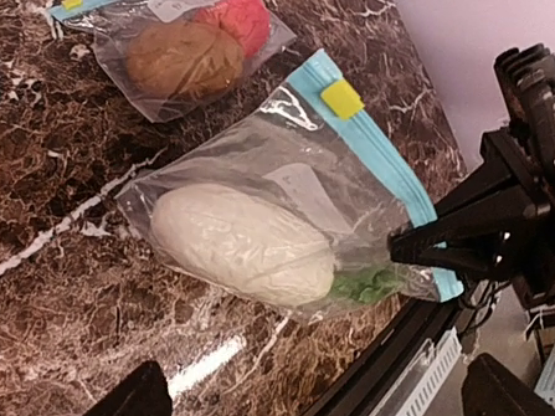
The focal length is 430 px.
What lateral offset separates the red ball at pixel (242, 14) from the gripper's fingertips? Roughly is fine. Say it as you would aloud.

Left six centimetres

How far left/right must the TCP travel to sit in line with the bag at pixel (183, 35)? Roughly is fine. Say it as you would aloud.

Left nine centimetres

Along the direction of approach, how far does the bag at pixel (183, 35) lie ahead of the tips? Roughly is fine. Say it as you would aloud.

Twenty-three centimetres

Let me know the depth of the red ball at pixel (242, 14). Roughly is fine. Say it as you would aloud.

Thirty-three centimetres

